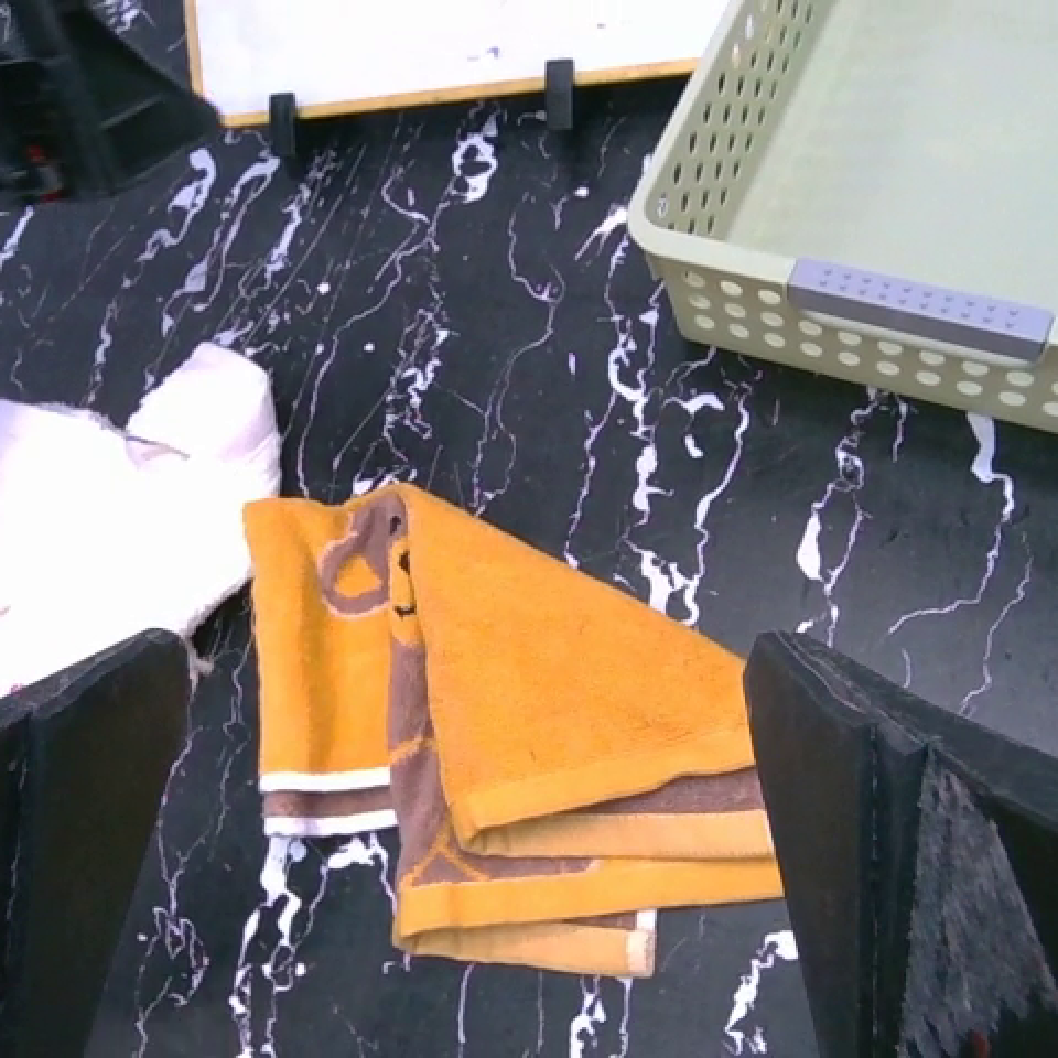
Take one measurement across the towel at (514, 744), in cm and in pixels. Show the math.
True span ≈ 15.5 cm
Endpoints: (502, 534), (527, 963)
Span in the image = sqrt((527 - 502)^2 + (963 - 534)^2) = 430 px
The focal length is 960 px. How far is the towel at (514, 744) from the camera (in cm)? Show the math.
Depth = focal length * true span / span in the image = 960 * 15.5 / 430 = 34.6 cm
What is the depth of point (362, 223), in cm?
48.9
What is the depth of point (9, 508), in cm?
42.3
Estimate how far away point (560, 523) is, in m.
0.396
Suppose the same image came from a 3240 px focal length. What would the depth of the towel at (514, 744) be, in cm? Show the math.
Depth = focal length * true span / span in the image = 3240 * 15.5 / 430 = 116.8 cm
